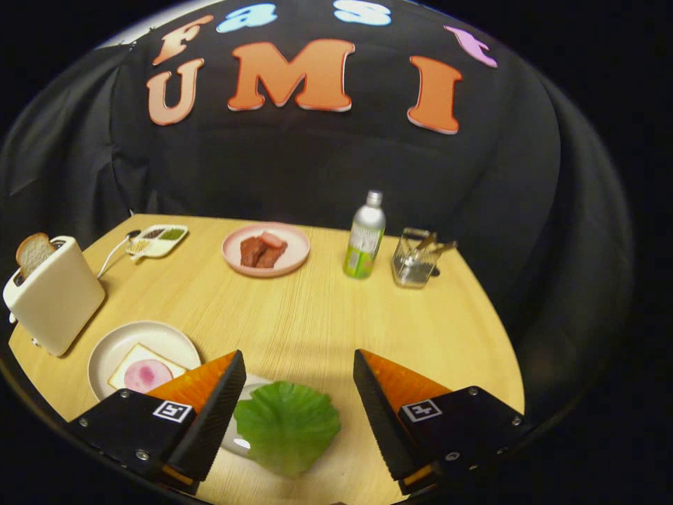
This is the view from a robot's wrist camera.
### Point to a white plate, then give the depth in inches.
(127, 344), 9 inches

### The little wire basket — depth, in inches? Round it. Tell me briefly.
This image doesn't seem to have a little wire basket in it.

